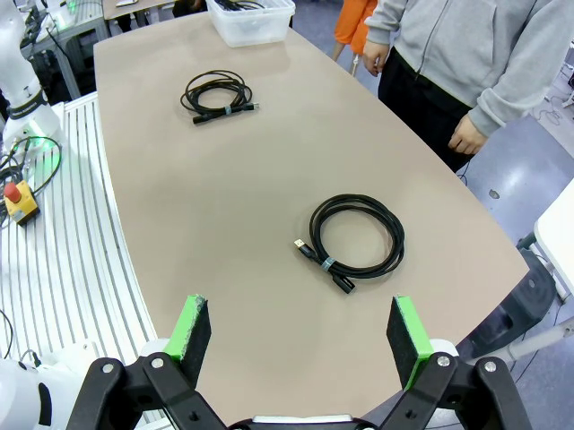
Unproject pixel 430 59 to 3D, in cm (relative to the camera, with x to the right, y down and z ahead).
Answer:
(37.4, -43.0, 72.1)

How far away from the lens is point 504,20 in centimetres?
51.1

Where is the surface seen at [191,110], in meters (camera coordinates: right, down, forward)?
(-0.203, -0.236, 0.635)

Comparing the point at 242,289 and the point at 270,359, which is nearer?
the point at 270,359

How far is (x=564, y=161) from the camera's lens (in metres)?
2.114

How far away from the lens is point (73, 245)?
23.85 inches

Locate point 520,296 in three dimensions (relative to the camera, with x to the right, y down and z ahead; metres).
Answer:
(0.836, 0.266, 0.938)

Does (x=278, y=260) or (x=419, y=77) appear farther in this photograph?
(x=419, y=77)

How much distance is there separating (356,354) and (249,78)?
2.061 ft

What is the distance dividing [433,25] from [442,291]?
0.649m

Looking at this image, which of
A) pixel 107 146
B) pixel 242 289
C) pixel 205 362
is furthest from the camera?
pixel 107 146

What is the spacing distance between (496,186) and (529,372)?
1195 millimetres

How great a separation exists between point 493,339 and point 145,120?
55.51 inches

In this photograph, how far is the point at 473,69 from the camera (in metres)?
0.641

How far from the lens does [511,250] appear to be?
0.502 metres

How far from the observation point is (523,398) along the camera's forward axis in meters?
1.089

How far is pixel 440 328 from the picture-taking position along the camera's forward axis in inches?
16.61

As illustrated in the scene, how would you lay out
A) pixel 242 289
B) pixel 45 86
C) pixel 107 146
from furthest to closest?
pixel 45 86 > pixel 107 146 > pixel 242 289

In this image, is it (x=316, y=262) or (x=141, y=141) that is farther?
(x=141, y=141)

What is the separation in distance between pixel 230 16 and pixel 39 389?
85.9 centimetres

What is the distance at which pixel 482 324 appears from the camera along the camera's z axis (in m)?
1.170

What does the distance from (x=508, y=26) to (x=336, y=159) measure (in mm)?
536

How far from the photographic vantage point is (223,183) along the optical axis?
0.534m
